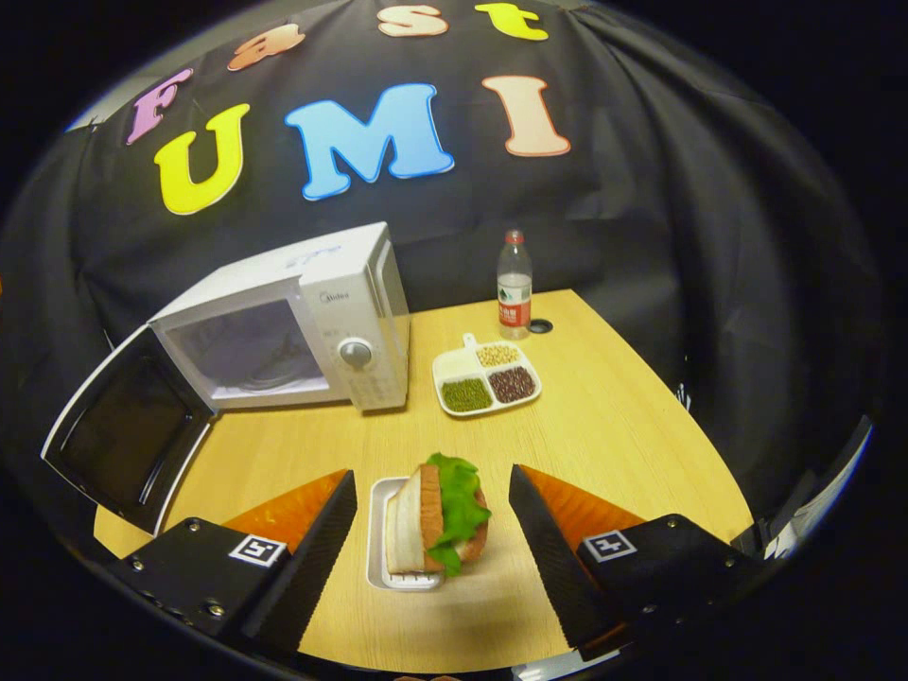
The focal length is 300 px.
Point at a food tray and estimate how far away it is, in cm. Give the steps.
Location: (458, 365)
Opposite edges: (435, 383), (528, 360)
Size in the image = √((528 - 435)² + (383 - 360)²) = 96 px
True size ≈ 15.3 cm
Distance from the camera = focal length · true size / size in the image = 300 · 15.3 / 96 = 47.8 cm
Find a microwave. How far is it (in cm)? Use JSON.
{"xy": [298, 323], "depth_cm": 37.3}
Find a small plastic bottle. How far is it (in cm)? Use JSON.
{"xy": [513, 258], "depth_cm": 46.6}
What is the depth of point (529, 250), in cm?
63.4
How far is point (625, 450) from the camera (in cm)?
29.9
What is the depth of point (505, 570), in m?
0.21
